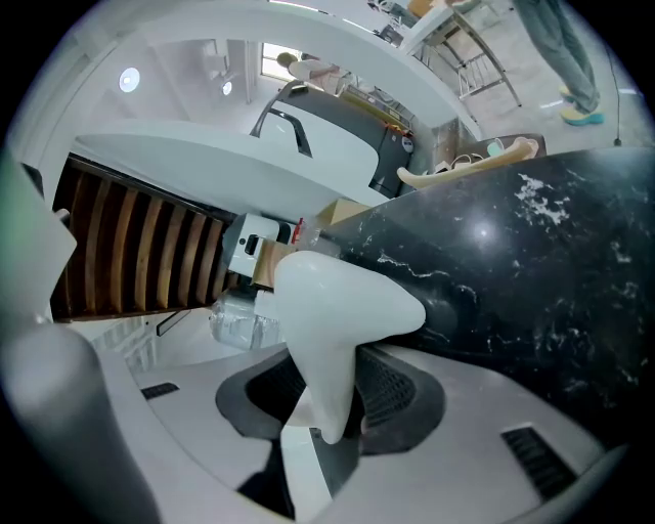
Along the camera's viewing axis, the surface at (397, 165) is 36.7 inches out.
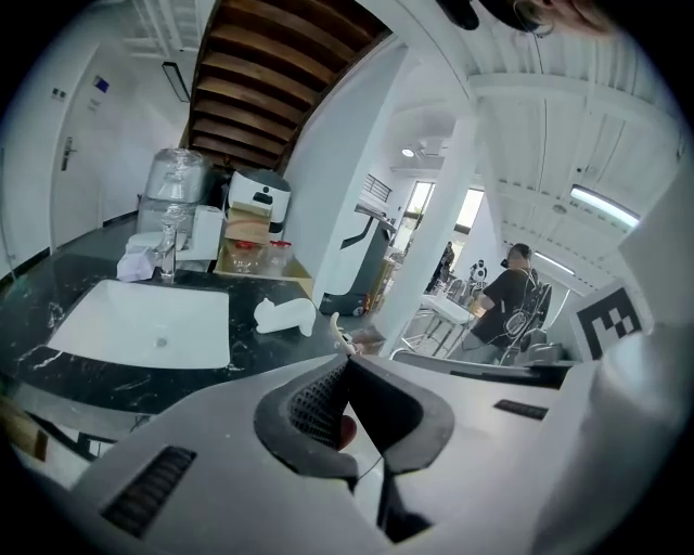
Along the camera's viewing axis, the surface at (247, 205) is 44.5 inches out.
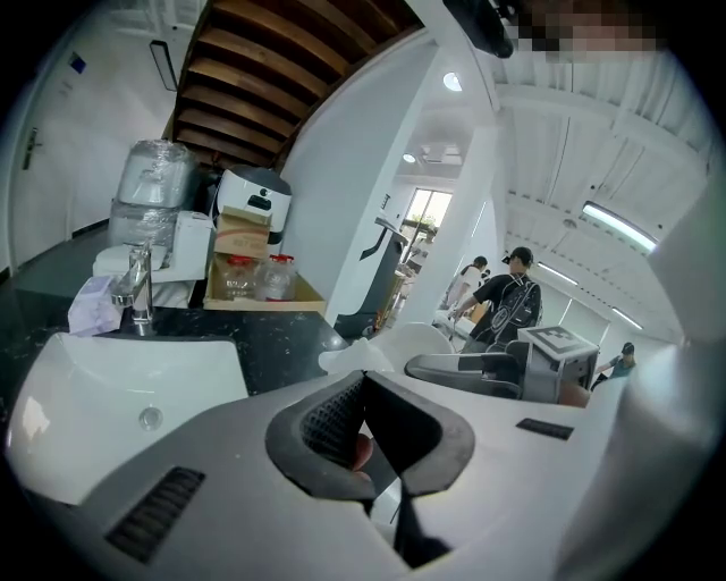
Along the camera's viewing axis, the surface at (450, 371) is 5.5 inches out.
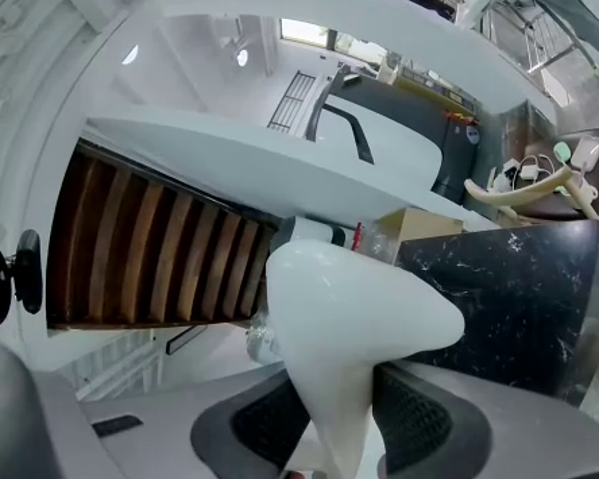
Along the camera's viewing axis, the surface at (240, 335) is 149.5 inches out.
